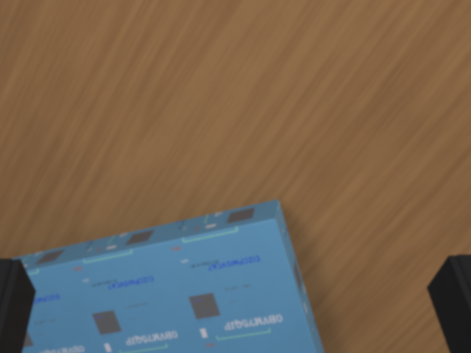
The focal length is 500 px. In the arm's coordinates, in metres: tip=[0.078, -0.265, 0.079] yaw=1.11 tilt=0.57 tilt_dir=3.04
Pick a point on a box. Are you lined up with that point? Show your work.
Box: pixel (171, 308)
Going straight down, the gripper lands at: (270, 134)
Gap right in the picture ≈ -0.048 m
Gap up in the picture ≈ -0.092 m
Picture right, in the arm's axes = (cos(yaw), sin(yaw)) = (cos(1.11), sin(1.11)) = (0.445, 0.896)
Picture up, in the arm's axes = (-sin(yaw), cos(yaw)) = (-0.896, 0.445)
Move = gap right * picture right + gap up * picture up = -0.048 * (0.445, 0.896) + (-0.092) * (-0.896, 0.445) = (0.061, -0.084) m
New position = tip + move = (0.078, -0.265) + (0.061, -0.084) = (0.139, -0.349) m
Length of the move = sqrt(0.061^2 + (-0.084)^2) = 0.104 m
Lined up (within 0.02 m)? 0.104 >= 0.02, so no
